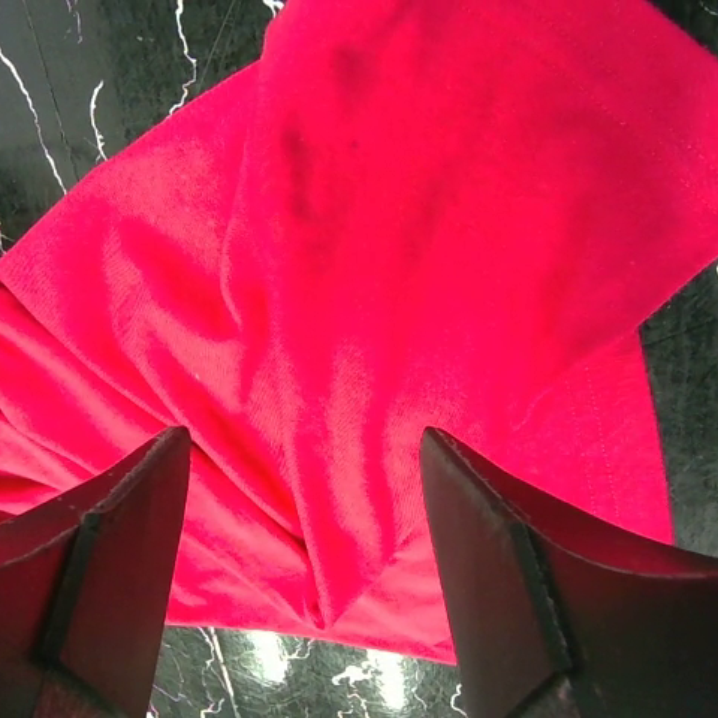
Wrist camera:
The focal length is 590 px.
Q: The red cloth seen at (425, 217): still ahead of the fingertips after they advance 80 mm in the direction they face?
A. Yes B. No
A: B. No
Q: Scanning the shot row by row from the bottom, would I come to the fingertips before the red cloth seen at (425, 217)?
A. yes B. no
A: A. yes
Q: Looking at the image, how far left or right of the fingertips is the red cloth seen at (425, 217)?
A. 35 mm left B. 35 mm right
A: B. 35 mm right
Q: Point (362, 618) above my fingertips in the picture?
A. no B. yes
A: A. no
